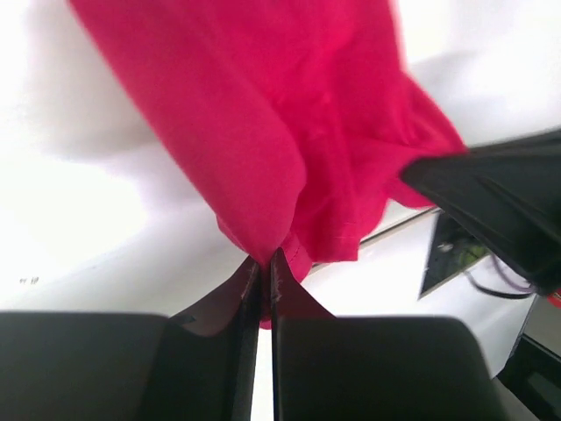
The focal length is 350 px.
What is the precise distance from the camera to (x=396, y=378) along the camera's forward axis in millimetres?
30

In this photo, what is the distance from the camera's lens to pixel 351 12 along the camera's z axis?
0.635ft

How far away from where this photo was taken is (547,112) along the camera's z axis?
41.6 centimetres

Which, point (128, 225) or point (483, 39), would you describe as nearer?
point (128, 225)

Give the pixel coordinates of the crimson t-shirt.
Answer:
(264,115)

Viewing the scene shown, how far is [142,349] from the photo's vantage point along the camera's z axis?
0.032 metres

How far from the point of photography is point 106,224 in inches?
7.78

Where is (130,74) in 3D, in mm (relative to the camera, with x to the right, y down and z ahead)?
(-66, -62, 151)

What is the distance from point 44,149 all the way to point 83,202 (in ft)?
0.108

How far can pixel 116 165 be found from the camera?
7.37 inches

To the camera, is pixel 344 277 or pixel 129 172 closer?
pixel 129 172

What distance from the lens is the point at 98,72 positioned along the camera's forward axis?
0.165 meters

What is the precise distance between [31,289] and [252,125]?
0.503 feet

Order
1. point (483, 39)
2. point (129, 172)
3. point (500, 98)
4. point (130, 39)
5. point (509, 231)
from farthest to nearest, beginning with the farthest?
1. point (500, 98)
2. point (483, 39)
3. point (129, 172)
4. point (509, 231)
5. point (130, 39)

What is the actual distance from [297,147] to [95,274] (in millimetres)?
142

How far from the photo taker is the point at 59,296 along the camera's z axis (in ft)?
0.656

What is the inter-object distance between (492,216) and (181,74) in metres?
0.164

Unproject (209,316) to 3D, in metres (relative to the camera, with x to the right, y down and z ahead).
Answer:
(-0.016, 0.023, 0.076)
